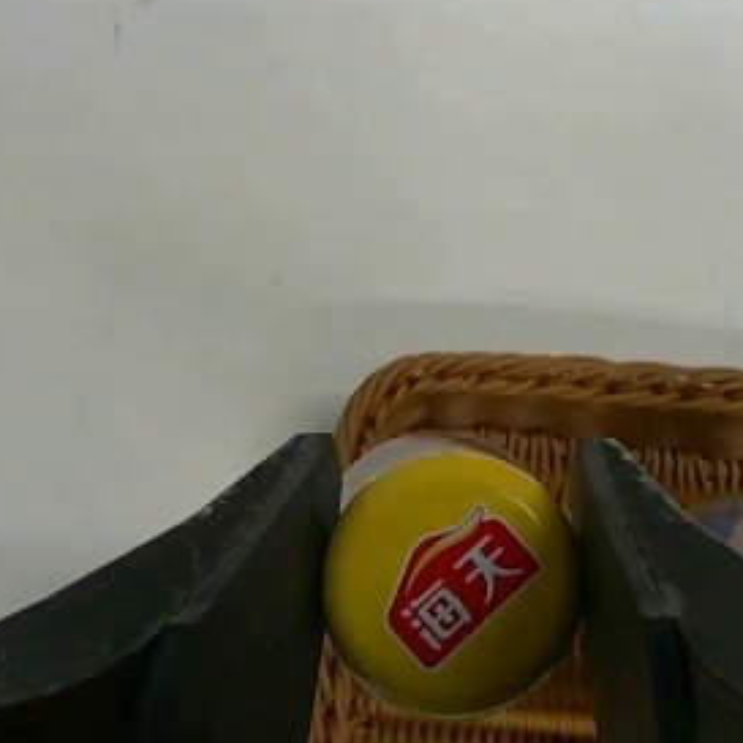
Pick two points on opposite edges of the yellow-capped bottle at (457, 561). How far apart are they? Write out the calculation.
Real size ≈ 3.2 cm
Edge pixels: (424, 711), (482, 451)
Size in the image = sqrt((482 - 424)^2 + (711 - 451)^2) = 266 px
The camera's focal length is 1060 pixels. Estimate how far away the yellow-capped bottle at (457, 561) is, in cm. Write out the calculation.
Distance from the camera = focal length * real size / size in the image = 1060 * 3.2 / 266 = 12.8 cm
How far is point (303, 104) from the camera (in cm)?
47.0
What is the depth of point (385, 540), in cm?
12.7
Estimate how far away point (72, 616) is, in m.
0.083
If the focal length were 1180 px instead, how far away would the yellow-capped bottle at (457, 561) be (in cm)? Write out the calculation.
Distance from the camera = focal length * real size / size in the image = 1180 * 3.2 / 266 = 14.2 cm
